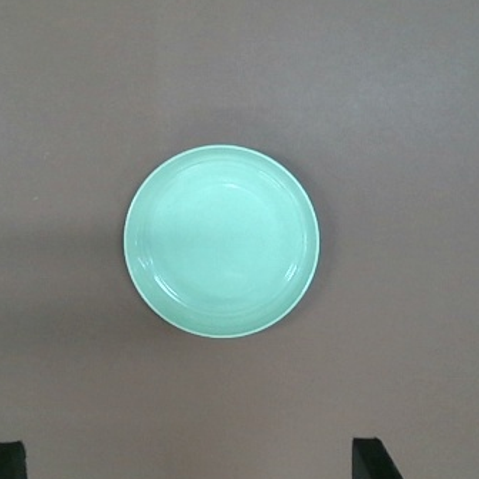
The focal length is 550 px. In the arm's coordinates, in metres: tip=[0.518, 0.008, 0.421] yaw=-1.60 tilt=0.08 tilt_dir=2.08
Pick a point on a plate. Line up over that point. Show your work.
Plate: at (220, 228)
Where the gripper would land: (240, 242)
Offset right in the picture: about -0.020 m
Offset up in the picture: about 0.014 m
Picture right, in the arm's axes = (cos(yaw), sin(yaw)) = (cos(-1.60), sin(-1.60)) = (-0.029, -1.000)
Picture up, in the arm's axes = (-sin(yaw), cos(yaw)) = (1.000, -0.029)
Move = offset right * picture right + offset up * picture up = -0.020 * (-0.029, -1.000) + 0.014 * (1.000, -0.029) = (0.015, 0.020) m
Target = tip + move = (0.518, 0.008) + (0.015, 0.020) = (0.533, 0.028) m
Length of the move = sqrt(0.015^2 + 0.020^2) = 0.025 m
Already lined up (within 0.02 m)? 0.025 >= 0.02, so no
